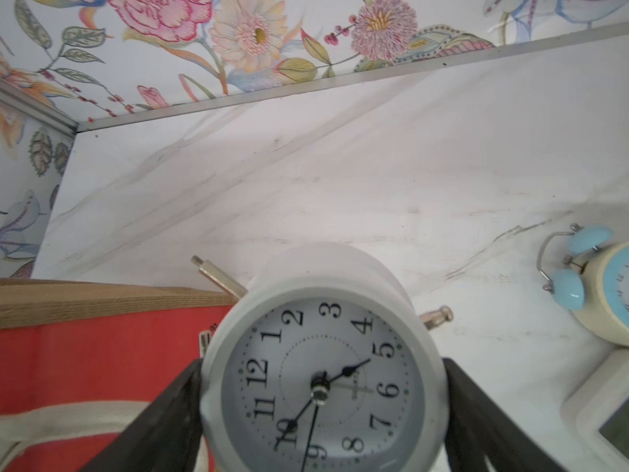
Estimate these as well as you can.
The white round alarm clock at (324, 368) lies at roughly 9.1 cm from the camera.
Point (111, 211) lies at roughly 49.4 cm from the camera.
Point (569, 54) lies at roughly 30.8 cm from the camera.
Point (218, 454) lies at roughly 9.2 cm from the camera.
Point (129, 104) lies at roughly 54.5 cm from the camera.
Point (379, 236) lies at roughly 32.9 cm from the camera.
